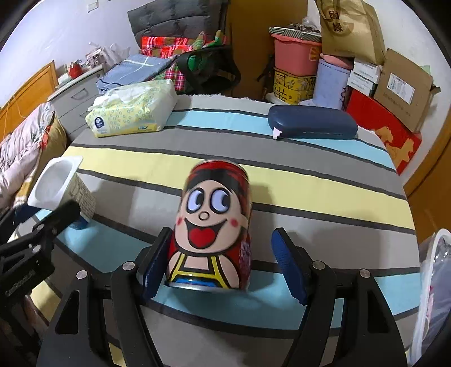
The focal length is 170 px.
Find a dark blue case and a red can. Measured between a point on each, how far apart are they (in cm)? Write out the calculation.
Dark blue case: at (311, 125), depth ≈ 19.3 cm
Red can: at (212, 226), depth ≈ 9.0 cm
Gap across the image ≈ 15.8 cm
Depth gap = 19.3 − 9.0 = 10.3 cm
Total distance = √(gap across the image² + depth gap²) = √(15.8² + 10.3²) = 18.9 cm
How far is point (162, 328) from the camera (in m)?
0.090
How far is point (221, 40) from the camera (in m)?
0.441
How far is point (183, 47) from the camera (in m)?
0.510
